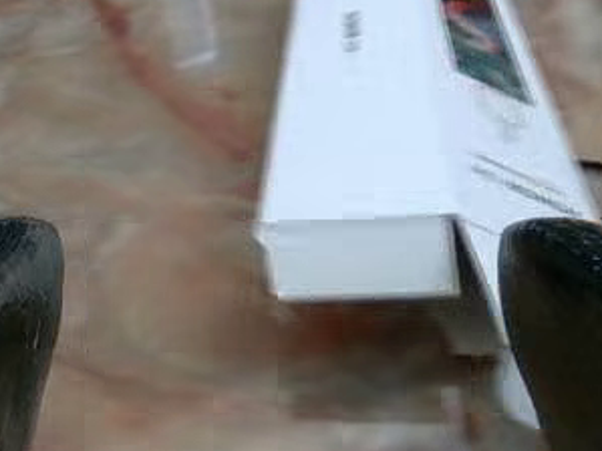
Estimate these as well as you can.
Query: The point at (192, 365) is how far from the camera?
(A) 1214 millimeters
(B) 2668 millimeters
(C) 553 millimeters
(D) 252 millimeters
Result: (D) 252 millimeters
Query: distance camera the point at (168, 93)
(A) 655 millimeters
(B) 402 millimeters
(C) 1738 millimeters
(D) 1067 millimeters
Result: (B) 402 millimeters
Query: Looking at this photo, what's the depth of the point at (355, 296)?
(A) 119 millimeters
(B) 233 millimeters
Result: (B) 233 millimeters
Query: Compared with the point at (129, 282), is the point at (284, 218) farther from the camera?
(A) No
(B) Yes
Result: (A) No
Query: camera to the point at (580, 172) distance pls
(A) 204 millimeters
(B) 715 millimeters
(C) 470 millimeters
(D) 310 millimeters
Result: (D) 310 millimeters
